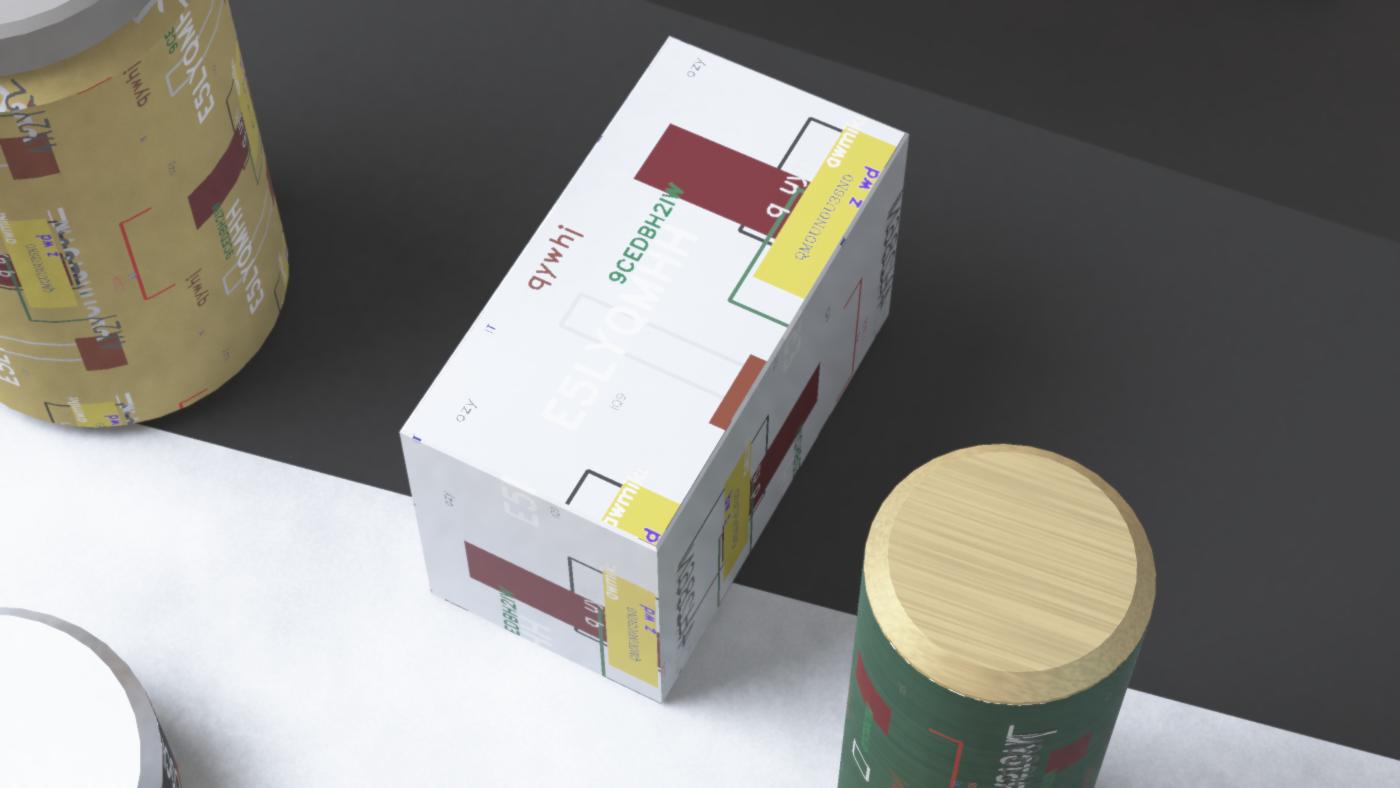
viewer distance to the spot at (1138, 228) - 666 mm
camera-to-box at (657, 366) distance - 553 mm
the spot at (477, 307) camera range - 653 mm
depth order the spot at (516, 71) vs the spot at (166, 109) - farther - the spot at (516, 71)
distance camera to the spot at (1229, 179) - 1771 mm
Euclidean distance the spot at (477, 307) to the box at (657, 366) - 112 mm
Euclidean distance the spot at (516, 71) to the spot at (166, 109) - 162 mm
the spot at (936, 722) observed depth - 468 mm
